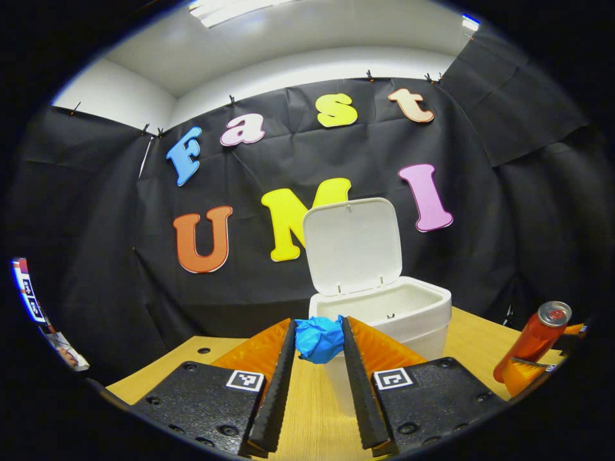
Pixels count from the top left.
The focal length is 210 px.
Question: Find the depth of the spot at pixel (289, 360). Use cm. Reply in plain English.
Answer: Along the camera's viewing axis, the spot at pixel (289, 360) is 9.2 centimeters out.

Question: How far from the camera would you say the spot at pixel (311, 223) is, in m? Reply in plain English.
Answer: The camera is separated from the spot at pixel (311, 223) by 0.374 meters.

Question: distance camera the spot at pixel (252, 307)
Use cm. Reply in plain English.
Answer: The estimated depth of the spot at pixel (252, 307) from the camera is 65.2 centimeters.

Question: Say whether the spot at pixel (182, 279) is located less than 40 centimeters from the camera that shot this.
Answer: No.

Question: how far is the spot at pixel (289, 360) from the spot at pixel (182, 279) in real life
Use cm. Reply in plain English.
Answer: Measured in 3D, the distance from the spot at pixel (182, 279) to the spot at pixel (289, 360) is 79.6 centimeters.

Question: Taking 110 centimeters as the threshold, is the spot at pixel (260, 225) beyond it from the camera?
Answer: No.

